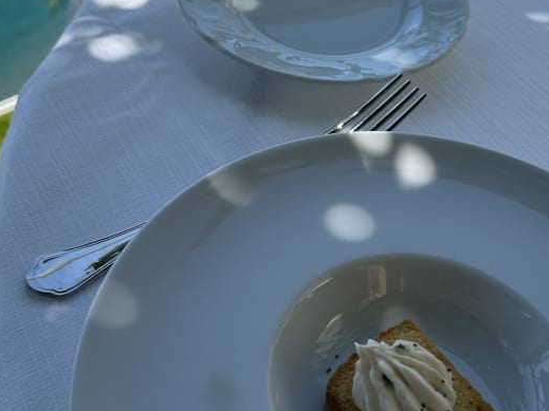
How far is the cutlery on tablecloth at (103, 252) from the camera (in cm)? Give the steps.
Edges: (30, 290), (420, 89)
True size ≈ 21.7 cm
Size in pixels = √((420 - 30)² + (290 - 89)²) = 439 px
Focal length ≈ 860 px
Depth = focal length · true size / size in pixels = 860 · 21.7 / 439 = 42.5 cm
